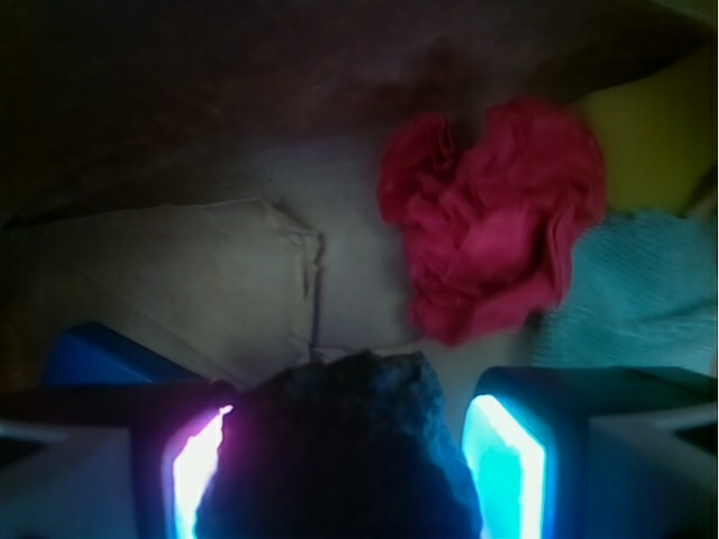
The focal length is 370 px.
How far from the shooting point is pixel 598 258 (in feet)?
0.368

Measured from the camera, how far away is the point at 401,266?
0.123 m

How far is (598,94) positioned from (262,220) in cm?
11.0

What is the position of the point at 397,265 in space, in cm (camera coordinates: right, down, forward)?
(1.8, -0.3, 12.3)

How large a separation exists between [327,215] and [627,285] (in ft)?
0.324

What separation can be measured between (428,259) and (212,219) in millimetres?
71

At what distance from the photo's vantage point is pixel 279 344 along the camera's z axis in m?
0.122

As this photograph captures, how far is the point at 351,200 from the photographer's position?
4.84 inches

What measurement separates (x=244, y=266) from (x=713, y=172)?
14.6 cm

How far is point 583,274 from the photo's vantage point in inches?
4.47

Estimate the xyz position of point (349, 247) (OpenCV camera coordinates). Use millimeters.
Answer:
(3, -9, 123)

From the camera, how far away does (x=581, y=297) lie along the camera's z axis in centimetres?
11.3

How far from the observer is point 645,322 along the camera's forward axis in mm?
112

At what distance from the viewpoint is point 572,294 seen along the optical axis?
11.4cm

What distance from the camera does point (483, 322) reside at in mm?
93

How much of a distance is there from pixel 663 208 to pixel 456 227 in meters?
0.064

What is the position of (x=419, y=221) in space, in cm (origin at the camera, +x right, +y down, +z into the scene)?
(2.1, -1.4, 10.2)

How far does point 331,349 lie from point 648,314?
4.09 inches
